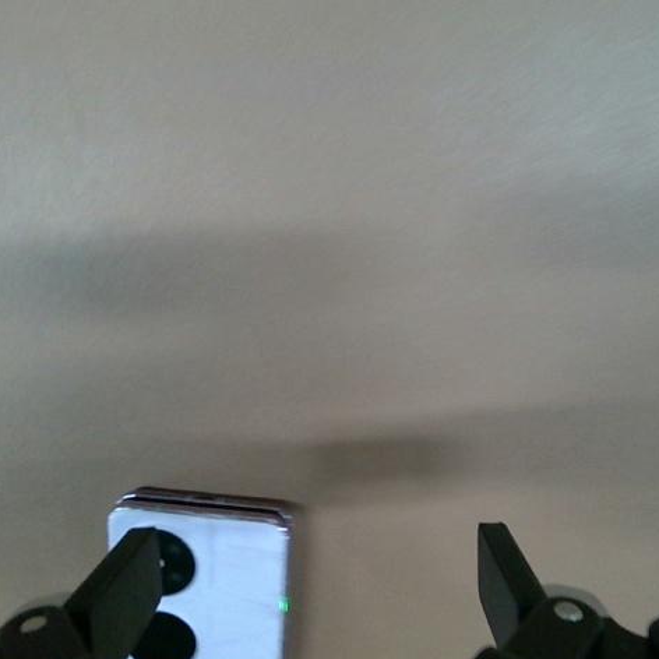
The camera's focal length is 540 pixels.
What's the move from fingertips to the phone, per gripper axis? [centimetres]
Head 4.5cm left, 6.4cm down and 5.2cm forward.
